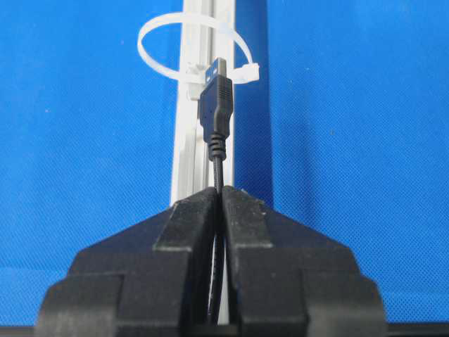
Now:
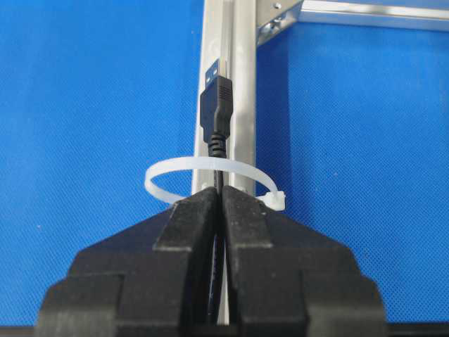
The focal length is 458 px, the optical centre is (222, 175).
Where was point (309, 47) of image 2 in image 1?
out of view
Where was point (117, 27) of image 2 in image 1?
out of view
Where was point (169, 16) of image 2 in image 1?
out of view
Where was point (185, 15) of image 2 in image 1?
out of view
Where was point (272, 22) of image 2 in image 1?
out of view
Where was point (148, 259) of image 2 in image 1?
on the gripper
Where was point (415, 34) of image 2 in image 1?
out of view
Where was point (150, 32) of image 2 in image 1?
out of view
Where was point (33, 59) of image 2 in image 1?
out of view
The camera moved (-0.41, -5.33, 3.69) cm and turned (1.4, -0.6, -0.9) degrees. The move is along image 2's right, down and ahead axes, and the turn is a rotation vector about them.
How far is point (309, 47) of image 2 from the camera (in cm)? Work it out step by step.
Same point in image 1: out of view, so can't triangulate
Estimated depth ≈ 26.8 cm
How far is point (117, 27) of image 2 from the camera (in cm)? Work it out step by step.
Same point in image 1: out of view, so can't triangulate
Estimated depth ≈ 27.4 cm
